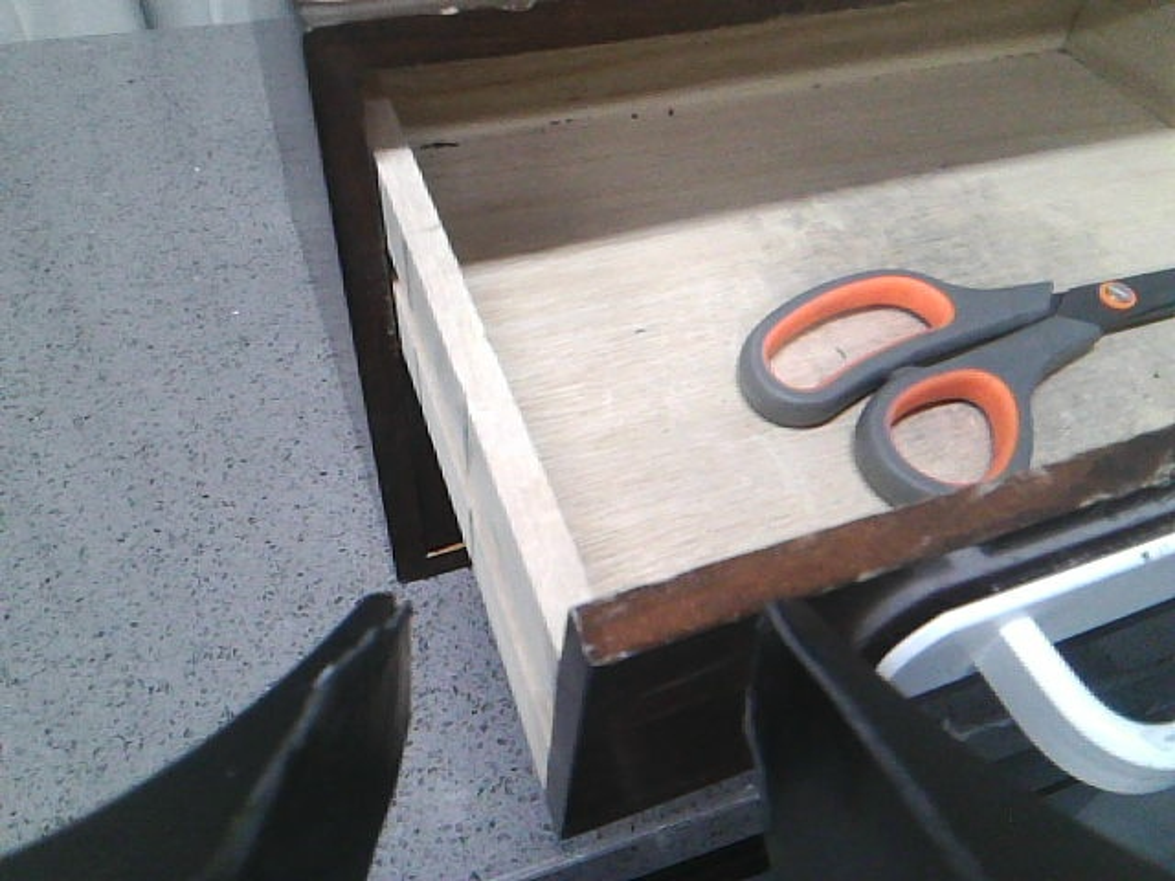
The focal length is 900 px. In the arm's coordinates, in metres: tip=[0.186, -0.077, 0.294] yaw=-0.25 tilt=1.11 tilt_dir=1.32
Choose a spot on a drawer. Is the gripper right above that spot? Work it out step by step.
Drawer: at (606, 193)
Where the gripper would land: (582, 701)
Offset right in the image ≈ 0.009 m
Offset up in the image ≈ 0.208 m
Image right, in the arm's axes = (cos(yaw), sin(yaw)) = (cos(-0.25), sin(-0.25)) = (0.969, -0.247)
Image up, in the arm's axes = (-sin(yaw), cos(yaw)) = (0.247, 0.969)
Move = offset right × image right + offset up × image up = 0.009 × (0.969, -0.247) + 0.208 × (0.247, 0.969) = (0.060, 0.199) m
Goal = tip + move = (0.186, -0.077) + (0.060, 0.199) = (0.246, 0.122) m
Length of the move = √(0.060² + 0.199²) = 0.208 m
Lined up (within 0.02 m)? 0.208 ≥ 0.02, so no
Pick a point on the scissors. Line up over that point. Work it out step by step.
Scissors: at (988, 347)
Where the gripper would land: (582, 701)
Offset right in the image ≈ 0.115 m
Offset up in the image ≈ 0.132 m
Image right, in the arm's axes = (cos(yaw), sin(yaw)) = (cos(-0.25), sin(-0.25)) = (0.969, -0.247)
Image up, in the arm's axes = (-sin(yaw), cos(yaw)) = (0.247, 0.969)
Move = offset right × image right + offset up × image up = 0.115 × (0.969, -0.247) + 0.132 × (0.247, 0.969) = (0.144, 0.100) m
Goal = tip + move = (0.186, -0.077) + (0.144, 0.100) = (0.330, 0.023) m
Length of the move = √(0.144² + 0.100²) = 0.175 m
Already lined up (within 0.02 m)? 0.175 ≥ 0.02, so no
